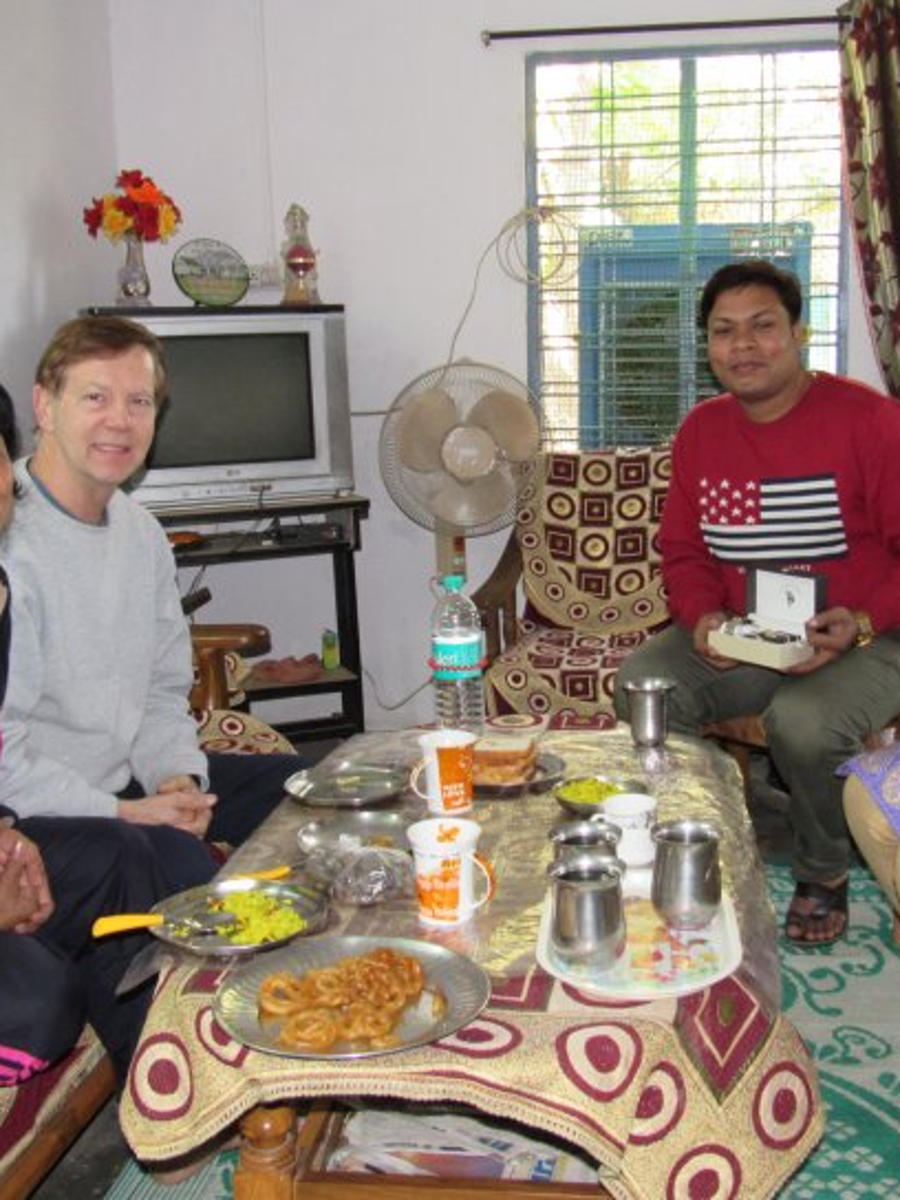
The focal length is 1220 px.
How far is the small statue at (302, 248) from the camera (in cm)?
447.3
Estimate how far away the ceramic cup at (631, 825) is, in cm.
185.9
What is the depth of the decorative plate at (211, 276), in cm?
437.1
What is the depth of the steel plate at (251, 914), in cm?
171.0
